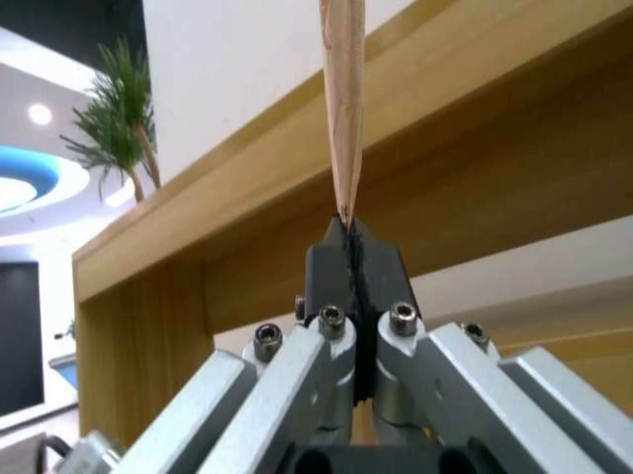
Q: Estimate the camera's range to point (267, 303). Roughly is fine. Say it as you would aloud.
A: ninety-one centimetres
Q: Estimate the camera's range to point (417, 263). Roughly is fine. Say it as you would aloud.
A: sixty-six centimetres
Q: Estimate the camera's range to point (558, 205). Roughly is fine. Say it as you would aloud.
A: fifty-three centimetres
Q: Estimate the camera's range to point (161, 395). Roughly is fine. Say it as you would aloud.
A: ninety-three centimetres
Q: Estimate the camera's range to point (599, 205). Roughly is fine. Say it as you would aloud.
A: fifty centimetres
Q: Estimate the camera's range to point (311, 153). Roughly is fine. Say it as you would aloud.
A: forty-two centimetres
